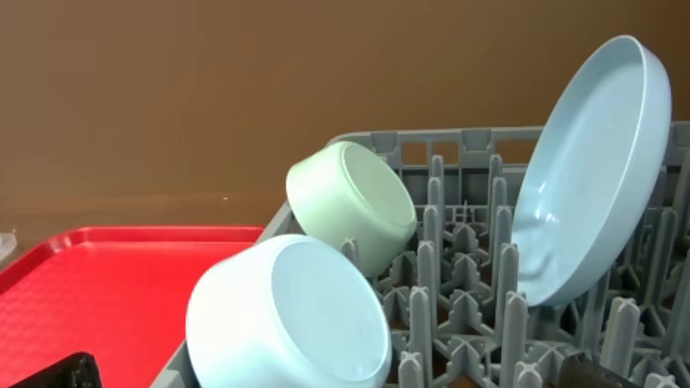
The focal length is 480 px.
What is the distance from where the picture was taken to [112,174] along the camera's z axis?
0.684m

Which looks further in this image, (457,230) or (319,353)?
(457,230)

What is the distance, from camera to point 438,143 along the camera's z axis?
503 millimetres

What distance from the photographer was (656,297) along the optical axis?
1.191 feet

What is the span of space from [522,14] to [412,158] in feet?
0.670

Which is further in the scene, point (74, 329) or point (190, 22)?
point (190, 22)

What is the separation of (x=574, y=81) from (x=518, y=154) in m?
0.125

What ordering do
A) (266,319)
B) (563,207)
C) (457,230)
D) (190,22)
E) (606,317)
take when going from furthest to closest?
(190,22), (457,230), (563,207), (606,317), (266,319)

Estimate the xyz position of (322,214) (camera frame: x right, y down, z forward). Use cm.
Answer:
(-1.7, 1.5, 35.6)

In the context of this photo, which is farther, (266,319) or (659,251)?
(659,251)

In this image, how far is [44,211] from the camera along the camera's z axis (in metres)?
0.673

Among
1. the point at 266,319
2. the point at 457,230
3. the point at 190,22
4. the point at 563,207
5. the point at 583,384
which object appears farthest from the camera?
the point at 190,22

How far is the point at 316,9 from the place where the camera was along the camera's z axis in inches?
21.97

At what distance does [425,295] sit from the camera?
0.886 feet

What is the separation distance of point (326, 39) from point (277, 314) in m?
0.420

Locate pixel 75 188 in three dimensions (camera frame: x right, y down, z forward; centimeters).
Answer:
(-40.4, -0.9, 70.0)

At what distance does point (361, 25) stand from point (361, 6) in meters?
0.021

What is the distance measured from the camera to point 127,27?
1.940ft

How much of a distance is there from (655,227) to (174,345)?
15.25 inches

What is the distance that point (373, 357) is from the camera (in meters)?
0.254

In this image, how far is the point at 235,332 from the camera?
22.5 cm

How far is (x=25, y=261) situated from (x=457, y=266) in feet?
1.515

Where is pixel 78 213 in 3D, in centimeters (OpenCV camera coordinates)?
(-37.4, 2.7, 65.5)
